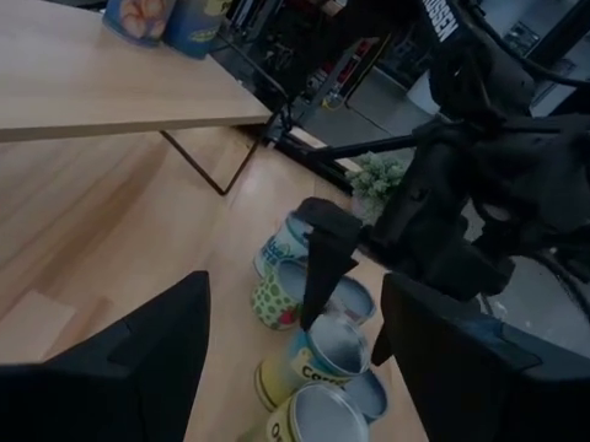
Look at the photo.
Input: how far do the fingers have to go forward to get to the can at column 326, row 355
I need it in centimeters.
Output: 18.2
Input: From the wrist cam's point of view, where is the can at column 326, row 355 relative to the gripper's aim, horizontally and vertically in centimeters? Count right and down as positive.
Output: 4.0, 16.4
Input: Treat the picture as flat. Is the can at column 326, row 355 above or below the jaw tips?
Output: below
